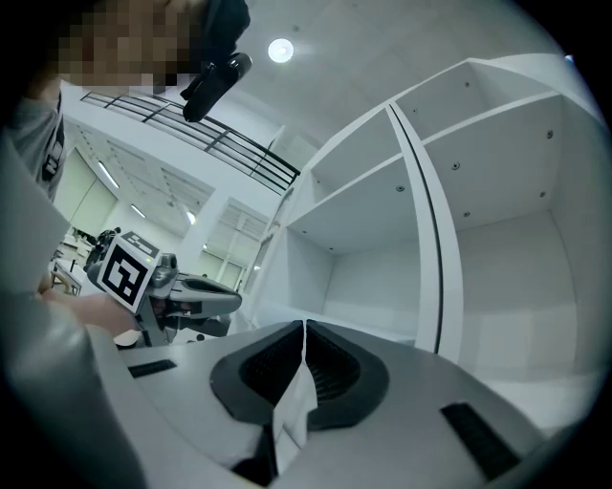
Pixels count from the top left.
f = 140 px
1. From where this photo was taken, how far away is the vertical divider located at (429,240)? Answer in a sentence.
The picture puts the vertical divider located at (429,240) at a depth of 0.11 m.
2. Quick one: depth of the point at (305,308)? Answer in a sentence.
The estimated depth of the point at (305,308) from the camera is 0.47 m.
3. Give me the depth of the point at (240,151). Answer in a sentence.
In camera coordinates, the point at (240,151) has a depth of 2.09 m.
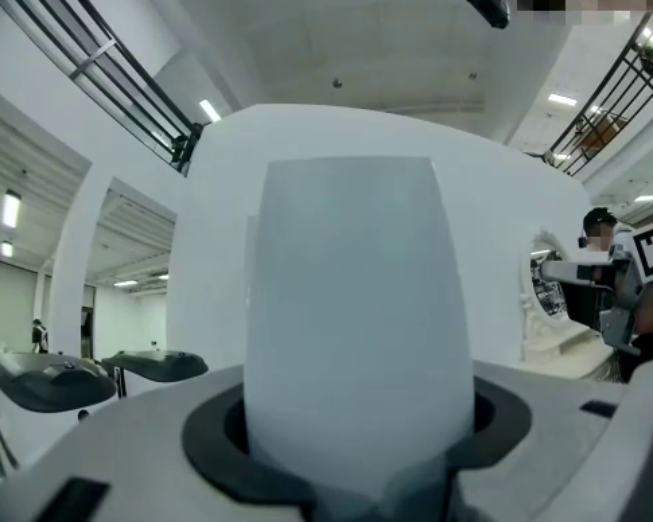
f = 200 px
4. From where this photo was taken, how far away is the point at (489,302)? Answer in a sentence.
The picture puts the point at (489,302) at a depth of 1.03 m.
5. Quick one: depth of the board located at (350,322)? Answer in a sentence.
The estimated depth of the board located at (350,322) from the camera is 0.07 m.
6. Give me the depth of the point at (544,199). Answer in a sentence.
In camera coordinates, the point at (544,199) has a depth of 1.07 m.
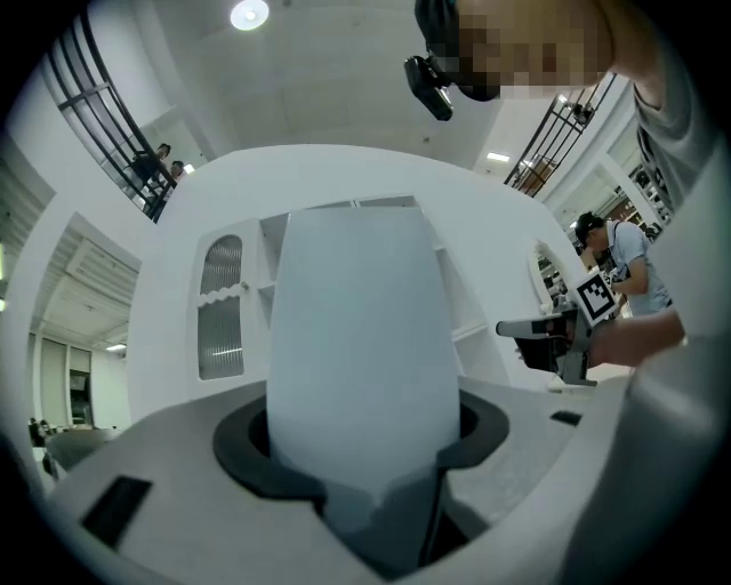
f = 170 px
7. From where this photo was taken, how far away is the slab located at (361,333)? Answer in a sentence.
The picture puts the slab located at (361,333) at a depth of 0.07 m.
8. Quick one: depth of the point at (508,258)? Answer in a sentence.
The estimated depth of the point at (508,258) from the camera is 0.94 m.
9. Give me the depth of the point at (383,173). Answer in a sentence.
In camera coordinates, the point at (383,173) has a depth of 1.16 m.
